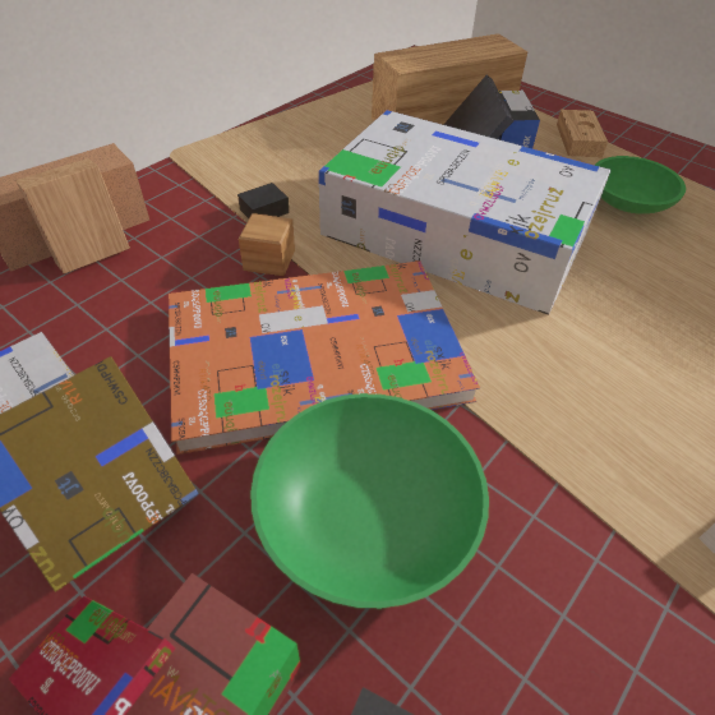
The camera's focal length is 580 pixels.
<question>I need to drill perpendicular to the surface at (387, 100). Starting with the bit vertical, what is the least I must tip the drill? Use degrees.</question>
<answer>90</answer>
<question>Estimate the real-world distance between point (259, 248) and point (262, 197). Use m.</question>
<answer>0.088</answer>
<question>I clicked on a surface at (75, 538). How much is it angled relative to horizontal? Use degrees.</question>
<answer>39</answer>
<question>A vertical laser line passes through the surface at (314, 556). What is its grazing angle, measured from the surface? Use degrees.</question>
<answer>56</answer>
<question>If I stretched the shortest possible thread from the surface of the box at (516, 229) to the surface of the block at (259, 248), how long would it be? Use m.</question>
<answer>0.032</answer>
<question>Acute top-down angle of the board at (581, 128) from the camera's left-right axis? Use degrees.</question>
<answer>87</answer>
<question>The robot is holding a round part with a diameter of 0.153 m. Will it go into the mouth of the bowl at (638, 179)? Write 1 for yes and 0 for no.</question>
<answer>0</answer>
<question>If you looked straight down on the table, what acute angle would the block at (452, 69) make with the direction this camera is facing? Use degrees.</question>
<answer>64</answer>
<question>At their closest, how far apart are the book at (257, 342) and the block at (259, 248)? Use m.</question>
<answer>0.018</answer>
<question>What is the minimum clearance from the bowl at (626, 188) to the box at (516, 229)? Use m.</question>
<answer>0.032</answer>
